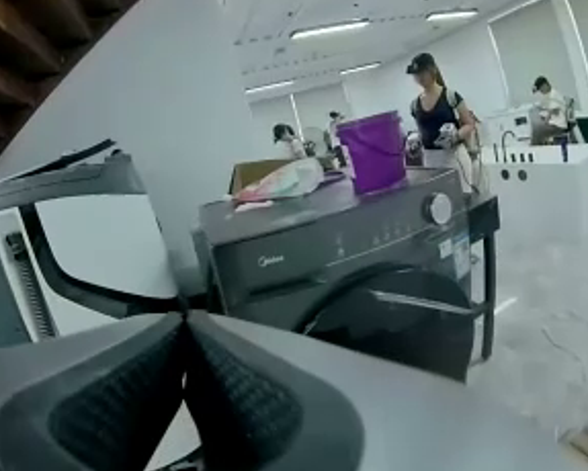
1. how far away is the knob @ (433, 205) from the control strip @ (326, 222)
25 cm
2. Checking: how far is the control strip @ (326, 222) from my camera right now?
62 cm
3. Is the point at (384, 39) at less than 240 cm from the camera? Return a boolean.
false
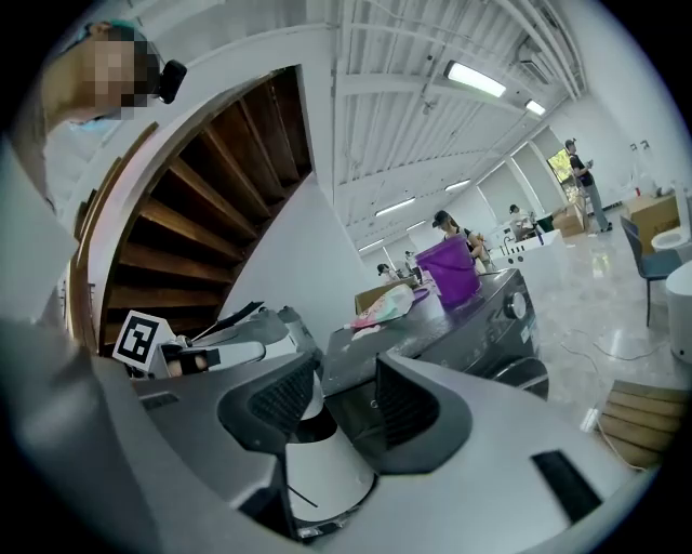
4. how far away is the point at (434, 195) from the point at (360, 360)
510 cm
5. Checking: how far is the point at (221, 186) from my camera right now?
97 cm
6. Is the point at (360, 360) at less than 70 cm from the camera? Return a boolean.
true
